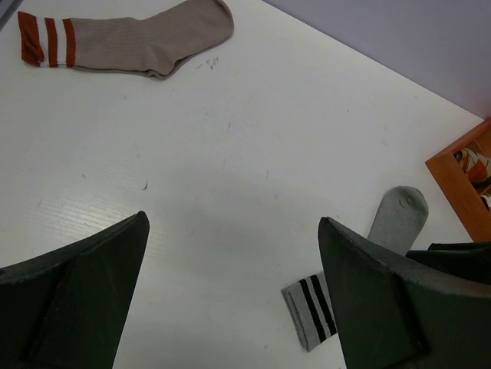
Query: How far laterally do the gripper fingers have to travel to be aligned with the sock at (152, 46)? Reply in plain English.
Result: That's 12.5 cm left.
Query: Along the direction of approach, how far does the sock at (152, 46) lie ahead of the tips? Reply in plain English.
Result: The sock at (152, 46): 32.6 cm.
